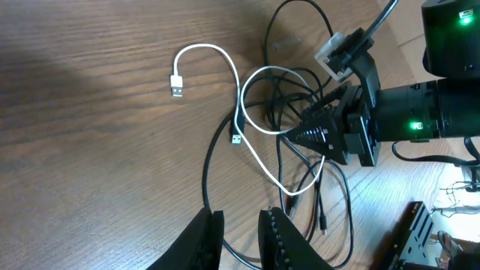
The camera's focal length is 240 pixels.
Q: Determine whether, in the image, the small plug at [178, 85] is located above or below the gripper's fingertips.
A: The small plug at [178, 85] appears above the gripper's fingertips in the image.
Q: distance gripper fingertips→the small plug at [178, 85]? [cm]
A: The straight-line distance between the gripper tips and the small plug at [178, 85] is 24.4 cm.
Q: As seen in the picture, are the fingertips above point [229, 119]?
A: No.
